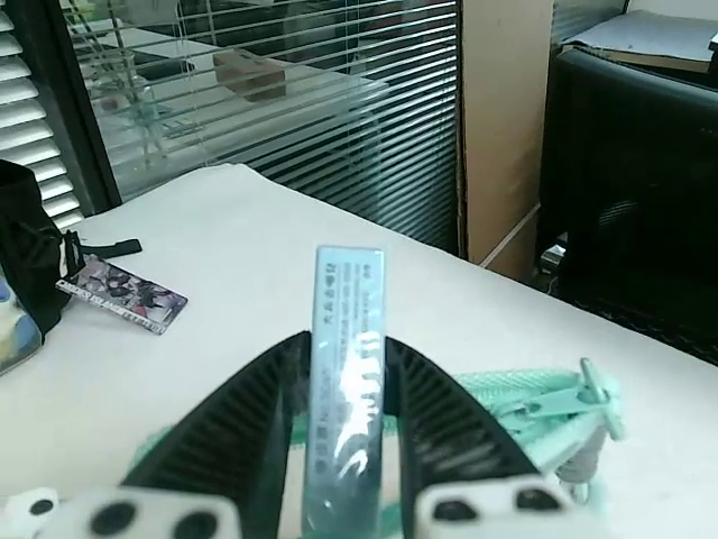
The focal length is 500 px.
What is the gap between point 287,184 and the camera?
855 mm

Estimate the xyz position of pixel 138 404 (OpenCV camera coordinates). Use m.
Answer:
(-0.174, 0.101, 0.382)

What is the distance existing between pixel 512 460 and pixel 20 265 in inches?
16.85

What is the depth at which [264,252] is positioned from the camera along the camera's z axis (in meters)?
0.540

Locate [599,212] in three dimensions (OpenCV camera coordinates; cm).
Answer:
(25.9, -6.4, 57.3)

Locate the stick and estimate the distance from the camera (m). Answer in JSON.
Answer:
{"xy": [347, 336], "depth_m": 0.126}

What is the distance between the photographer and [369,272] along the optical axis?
0.129m

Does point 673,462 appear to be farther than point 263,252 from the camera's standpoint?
No

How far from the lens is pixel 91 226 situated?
58.4cm

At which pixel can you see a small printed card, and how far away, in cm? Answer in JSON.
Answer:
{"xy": [123, 294], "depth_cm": 45.2}

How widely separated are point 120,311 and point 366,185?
636 mm

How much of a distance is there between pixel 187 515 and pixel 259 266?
18.05 inches

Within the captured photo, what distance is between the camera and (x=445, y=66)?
1.050 metres

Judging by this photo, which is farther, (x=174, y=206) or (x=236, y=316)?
(x=174, y=206)

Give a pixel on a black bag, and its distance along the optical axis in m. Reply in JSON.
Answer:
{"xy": [24, 264], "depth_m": 0.398}

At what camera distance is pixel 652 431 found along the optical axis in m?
0.363

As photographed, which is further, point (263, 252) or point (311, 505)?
point (263, 252)

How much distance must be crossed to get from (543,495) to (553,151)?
4.694ft

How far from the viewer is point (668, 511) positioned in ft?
1.039

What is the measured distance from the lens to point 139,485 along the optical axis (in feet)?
0.259
